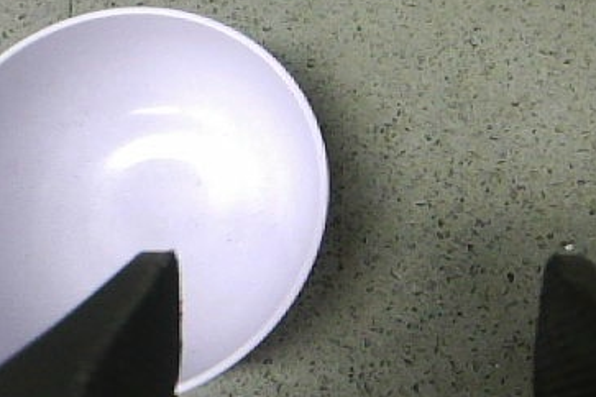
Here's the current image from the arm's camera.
forward gap from the jaw tips along the tool axis to the bowl (cm): 18.0
the bowl side relative to gripper (left/right): left
